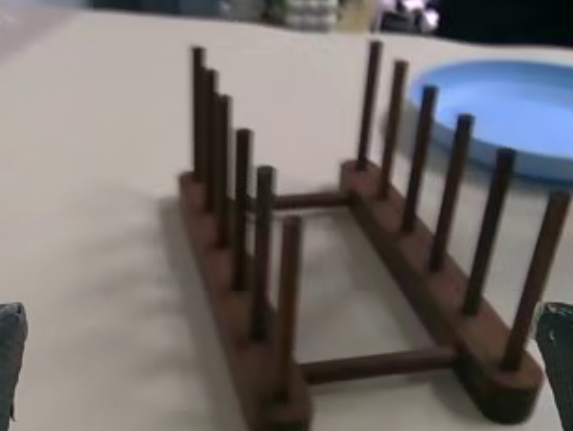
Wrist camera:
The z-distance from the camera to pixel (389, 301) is 36 centimetres.
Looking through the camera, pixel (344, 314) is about 35 centimetres away.
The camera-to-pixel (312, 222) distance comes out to 42 centimetres.
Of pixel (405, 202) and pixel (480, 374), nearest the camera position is pixel (480, 374).
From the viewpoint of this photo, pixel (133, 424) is 27 centimetres away.
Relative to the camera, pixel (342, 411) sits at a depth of 29 centimetres.
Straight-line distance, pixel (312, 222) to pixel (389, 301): 8 centimetres.
